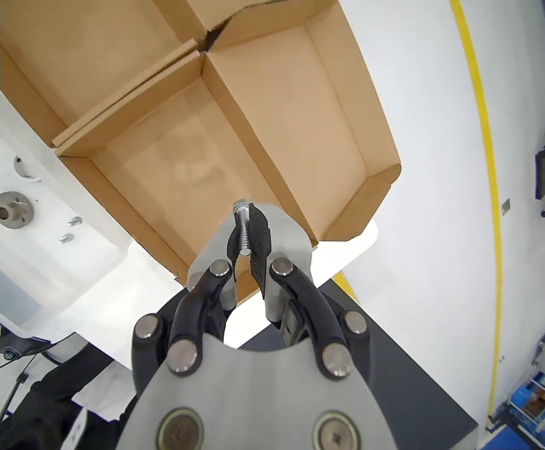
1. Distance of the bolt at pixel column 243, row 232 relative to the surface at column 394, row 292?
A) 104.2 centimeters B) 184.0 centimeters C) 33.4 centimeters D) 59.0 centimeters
B
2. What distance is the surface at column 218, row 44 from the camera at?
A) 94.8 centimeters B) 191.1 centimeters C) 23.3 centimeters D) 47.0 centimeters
C
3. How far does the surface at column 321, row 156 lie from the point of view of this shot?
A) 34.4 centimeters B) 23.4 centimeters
A
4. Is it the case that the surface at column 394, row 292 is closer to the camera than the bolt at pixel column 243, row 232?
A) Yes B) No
B
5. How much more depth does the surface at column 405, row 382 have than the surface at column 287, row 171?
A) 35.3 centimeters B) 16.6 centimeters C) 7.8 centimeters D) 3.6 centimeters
A
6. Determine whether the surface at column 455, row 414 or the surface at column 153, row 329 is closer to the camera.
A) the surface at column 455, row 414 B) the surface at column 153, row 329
B
